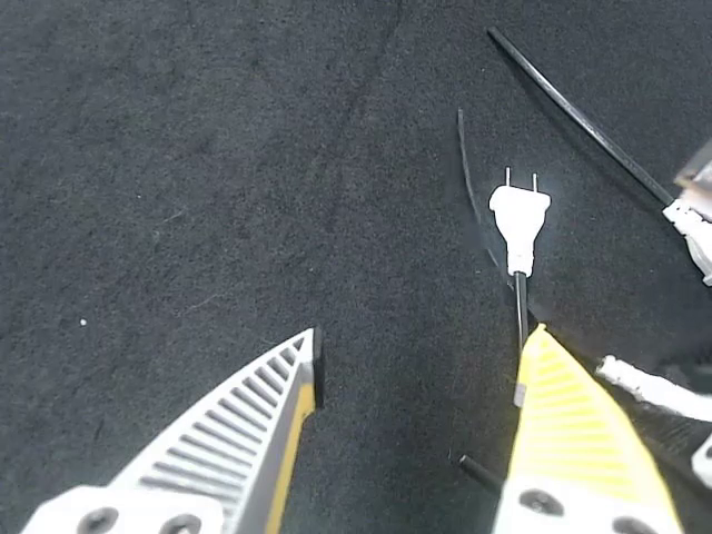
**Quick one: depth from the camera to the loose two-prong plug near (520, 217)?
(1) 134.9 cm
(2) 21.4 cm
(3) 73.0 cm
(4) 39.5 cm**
(2)

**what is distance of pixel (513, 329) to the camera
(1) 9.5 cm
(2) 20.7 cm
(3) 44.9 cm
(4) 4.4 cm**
(2)

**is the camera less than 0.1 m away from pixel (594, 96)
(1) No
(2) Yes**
(1)

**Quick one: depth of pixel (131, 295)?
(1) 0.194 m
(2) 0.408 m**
(1)

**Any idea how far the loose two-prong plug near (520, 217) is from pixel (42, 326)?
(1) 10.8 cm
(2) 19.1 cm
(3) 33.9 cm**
(2)

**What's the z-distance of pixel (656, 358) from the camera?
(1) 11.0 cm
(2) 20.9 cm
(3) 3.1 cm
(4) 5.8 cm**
(2)

